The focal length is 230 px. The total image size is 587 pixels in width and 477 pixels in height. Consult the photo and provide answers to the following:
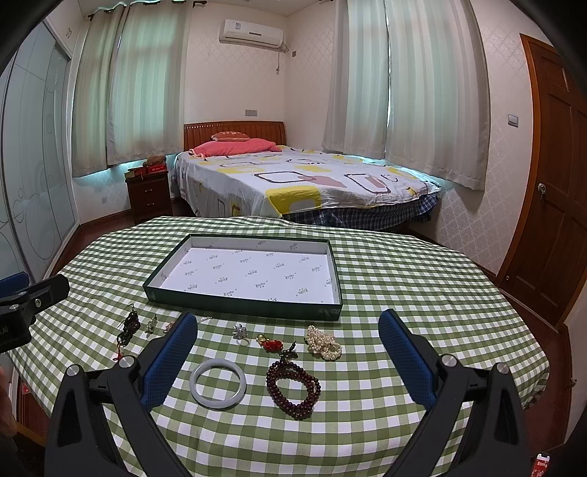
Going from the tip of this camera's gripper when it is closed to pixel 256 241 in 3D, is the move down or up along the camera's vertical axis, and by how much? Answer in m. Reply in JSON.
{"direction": "up", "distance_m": 0.059}

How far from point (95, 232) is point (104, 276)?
215.3 centimetres

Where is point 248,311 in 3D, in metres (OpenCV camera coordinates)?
(-0.057, 0.091, 0.330)

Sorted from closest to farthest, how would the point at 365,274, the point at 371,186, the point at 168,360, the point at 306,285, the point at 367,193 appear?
the point at 168,360, the point at 306,285, the point at 365,274, the point at 367,193, the point at 371,186

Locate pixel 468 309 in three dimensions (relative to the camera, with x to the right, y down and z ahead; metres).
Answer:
(0.366, 0.115, 0.330)

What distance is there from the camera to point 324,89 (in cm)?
200.3

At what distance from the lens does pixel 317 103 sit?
7.138 feet

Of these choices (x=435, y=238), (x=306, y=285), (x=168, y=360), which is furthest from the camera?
(x=435, y=238)

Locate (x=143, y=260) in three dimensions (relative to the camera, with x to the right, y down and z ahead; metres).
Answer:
(-0.338, 0.020, 0.455)

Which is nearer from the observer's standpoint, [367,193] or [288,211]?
[288,211]

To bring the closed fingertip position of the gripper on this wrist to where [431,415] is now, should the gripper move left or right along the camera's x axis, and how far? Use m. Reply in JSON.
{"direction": "right", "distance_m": 0.041}

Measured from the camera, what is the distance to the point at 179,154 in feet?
6.91

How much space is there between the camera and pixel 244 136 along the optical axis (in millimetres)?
2210

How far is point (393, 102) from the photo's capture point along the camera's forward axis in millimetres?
1398

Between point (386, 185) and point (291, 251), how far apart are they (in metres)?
0.95

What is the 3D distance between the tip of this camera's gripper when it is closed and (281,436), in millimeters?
157

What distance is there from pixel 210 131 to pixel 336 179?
2.01 m

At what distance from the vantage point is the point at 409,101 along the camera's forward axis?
126.8cm

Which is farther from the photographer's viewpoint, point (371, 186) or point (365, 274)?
point (371, 186)

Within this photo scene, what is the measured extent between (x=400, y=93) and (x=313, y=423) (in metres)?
2.04

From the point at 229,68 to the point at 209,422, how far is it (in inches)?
124.09

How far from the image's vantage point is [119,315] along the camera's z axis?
0.990ft

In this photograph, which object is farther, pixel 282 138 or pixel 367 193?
pixel 282 138

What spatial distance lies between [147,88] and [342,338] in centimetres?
276.9

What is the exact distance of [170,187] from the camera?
2244 mm

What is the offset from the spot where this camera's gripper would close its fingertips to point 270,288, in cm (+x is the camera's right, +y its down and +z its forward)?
(-2.9, 2.8, 26.5)

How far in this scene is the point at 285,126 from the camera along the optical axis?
2.76 metres
